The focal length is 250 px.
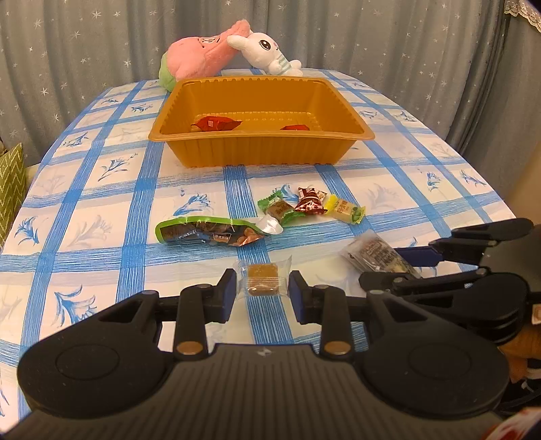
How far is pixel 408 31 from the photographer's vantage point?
723 millimetres

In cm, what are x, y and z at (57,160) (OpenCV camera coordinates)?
(-36.3, -9.4, 32.7)

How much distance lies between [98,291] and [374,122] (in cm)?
51.6

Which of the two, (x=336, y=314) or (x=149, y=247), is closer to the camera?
(x=336, y=314)

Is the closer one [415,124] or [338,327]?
[338,327]

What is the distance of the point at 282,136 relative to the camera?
0.267 metres

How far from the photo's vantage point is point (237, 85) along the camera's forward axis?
0.396 m

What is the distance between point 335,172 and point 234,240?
0.581 ft

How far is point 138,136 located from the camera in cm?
37.3

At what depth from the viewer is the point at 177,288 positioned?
200mm

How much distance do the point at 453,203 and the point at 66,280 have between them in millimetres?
494

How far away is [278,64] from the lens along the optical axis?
49.6 cm

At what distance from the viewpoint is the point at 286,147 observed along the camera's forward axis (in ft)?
0.973

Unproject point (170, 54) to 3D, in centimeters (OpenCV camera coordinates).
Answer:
(-21.3, -36.3, 46.2)

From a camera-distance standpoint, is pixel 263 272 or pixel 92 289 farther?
pixel 92 289

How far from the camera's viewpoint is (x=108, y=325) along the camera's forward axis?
0.062 m

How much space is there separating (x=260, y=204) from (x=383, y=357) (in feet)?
0.713

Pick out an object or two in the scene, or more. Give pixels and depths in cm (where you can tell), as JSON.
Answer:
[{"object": "green candy", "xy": [277, 208], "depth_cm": 25.4}, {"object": "white rabbit plush", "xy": [267, 51], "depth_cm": 47.0}, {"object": "orange plastic tray", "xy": [260, 149], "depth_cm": 29.7}, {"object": "pink plush", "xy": [200, 54], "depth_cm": 45.8}, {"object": "yellow candy", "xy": [345, 210], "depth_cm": 25.7}, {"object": "clear-wrapped amber jelly candy", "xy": [263, 280]}]
